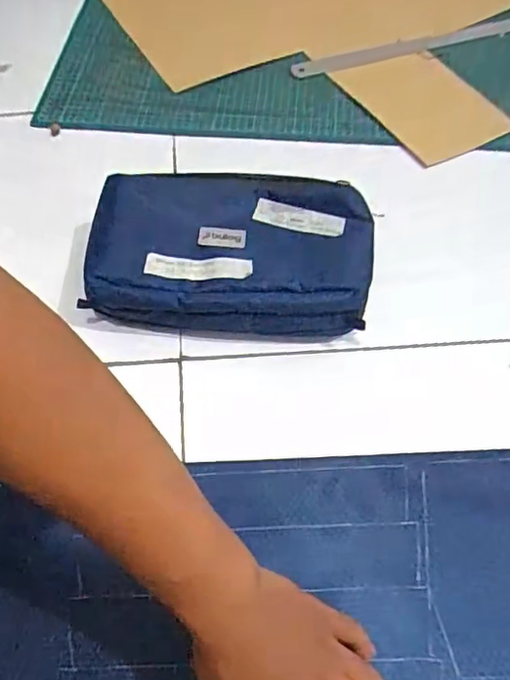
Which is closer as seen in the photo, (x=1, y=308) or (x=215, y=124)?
(x=1, y=308)

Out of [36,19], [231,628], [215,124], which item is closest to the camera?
[231,628]

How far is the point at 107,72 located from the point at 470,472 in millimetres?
685

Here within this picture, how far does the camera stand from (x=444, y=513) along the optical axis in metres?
0.452

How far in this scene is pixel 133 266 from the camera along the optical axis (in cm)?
50.5

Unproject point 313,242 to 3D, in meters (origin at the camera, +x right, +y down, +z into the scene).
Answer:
(0.052, -0.091, 0.541)

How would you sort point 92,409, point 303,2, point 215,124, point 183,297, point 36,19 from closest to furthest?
1. point 92,409
2. point 183,297
3. point 215,124
4. point 36,19
5. point 303,2

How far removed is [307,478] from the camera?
45.6cm

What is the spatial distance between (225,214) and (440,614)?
390mm

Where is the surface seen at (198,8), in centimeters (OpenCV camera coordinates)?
(-11.4, -63.0, 108.6)

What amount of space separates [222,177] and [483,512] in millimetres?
384

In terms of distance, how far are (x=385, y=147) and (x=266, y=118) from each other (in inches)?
6.05

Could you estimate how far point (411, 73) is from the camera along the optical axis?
759 millimetres

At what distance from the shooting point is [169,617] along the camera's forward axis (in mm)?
394

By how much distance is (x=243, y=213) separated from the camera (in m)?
0.552

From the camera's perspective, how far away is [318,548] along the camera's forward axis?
0.429 metres

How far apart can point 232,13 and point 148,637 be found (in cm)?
112.5

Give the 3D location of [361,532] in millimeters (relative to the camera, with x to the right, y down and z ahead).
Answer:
(82, 155, 439)

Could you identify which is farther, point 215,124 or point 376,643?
point 215,124

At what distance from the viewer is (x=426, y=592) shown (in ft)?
1.369

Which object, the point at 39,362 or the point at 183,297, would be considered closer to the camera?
the point at 39,362

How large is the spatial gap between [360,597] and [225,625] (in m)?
0.163

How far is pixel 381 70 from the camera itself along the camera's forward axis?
0.765 m
